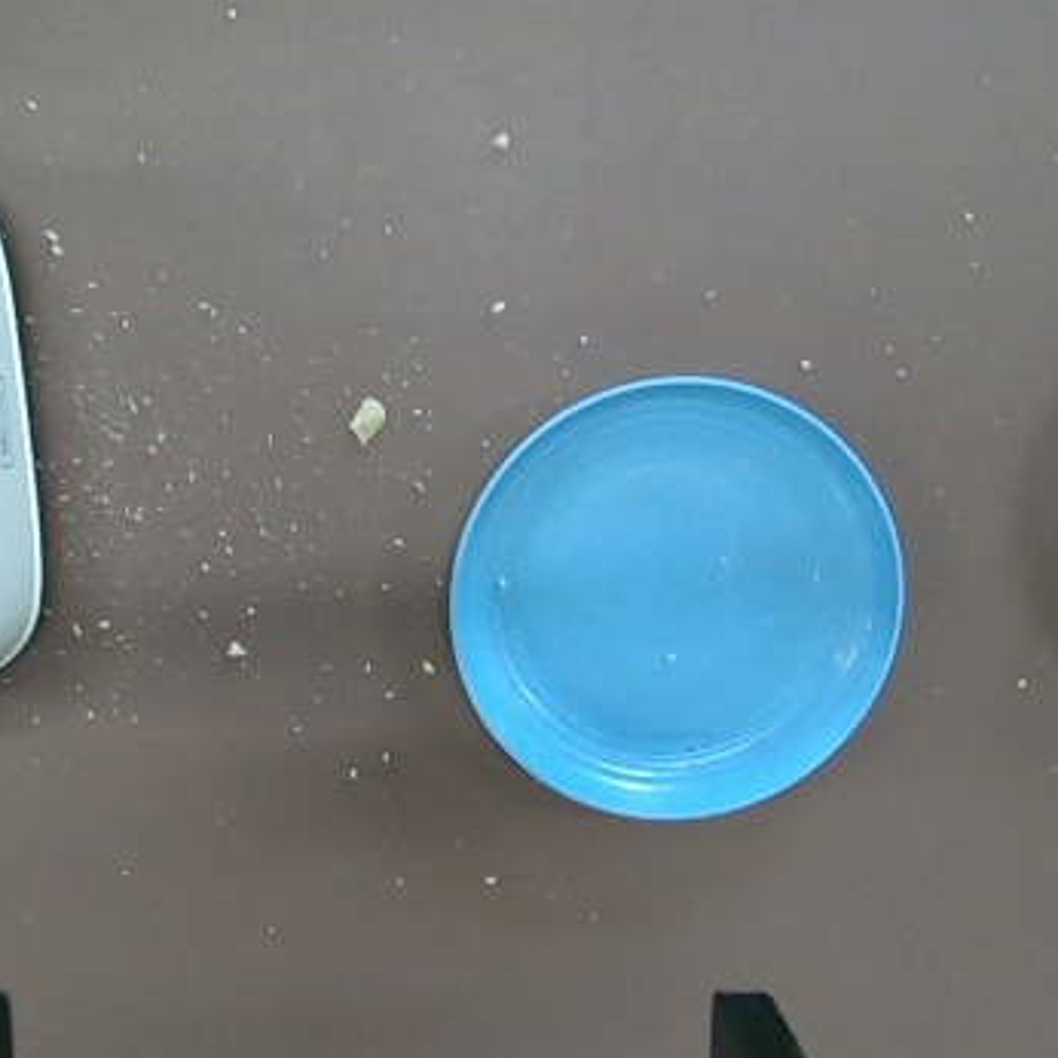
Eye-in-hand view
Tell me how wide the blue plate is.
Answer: about 19.8 cm
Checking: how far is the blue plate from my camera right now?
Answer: about 53.2 cm
